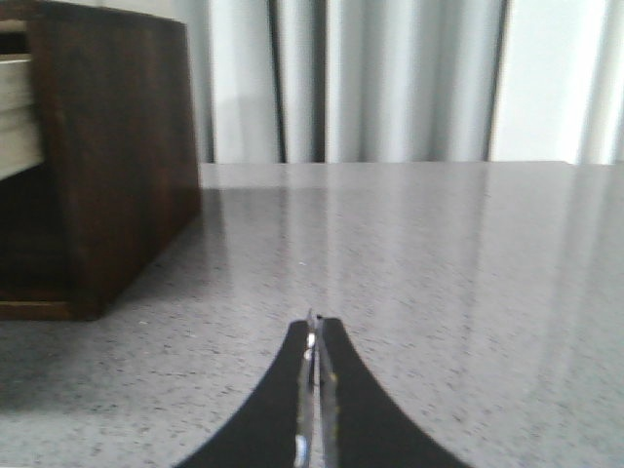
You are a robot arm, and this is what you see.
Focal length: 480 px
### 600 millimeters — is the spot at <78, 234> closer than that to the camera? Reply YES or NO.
YES

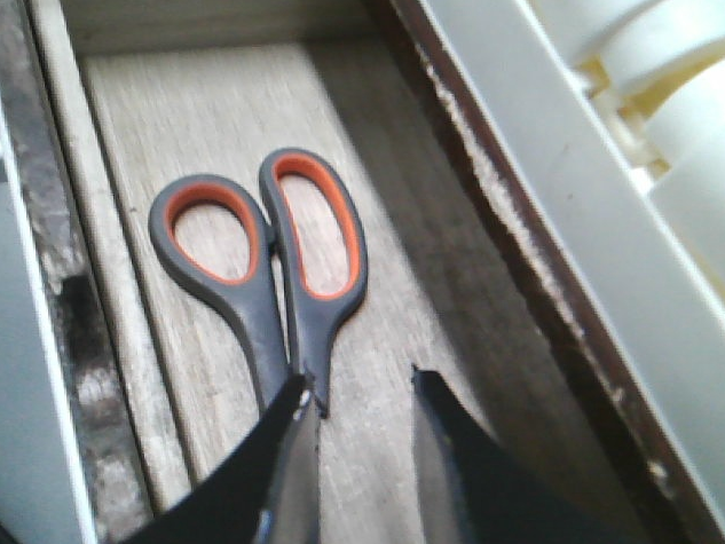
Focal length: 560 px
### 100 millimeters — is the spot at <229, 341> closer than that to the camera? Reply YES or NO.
NO

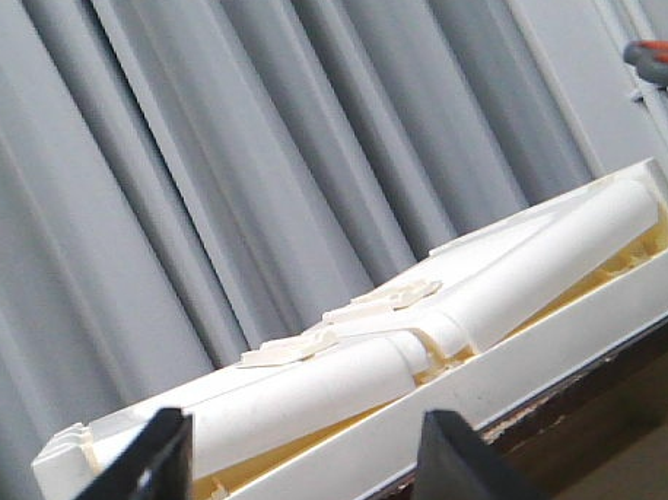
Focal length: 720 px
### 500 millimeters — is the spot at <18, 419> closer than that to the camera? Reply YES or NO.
NO

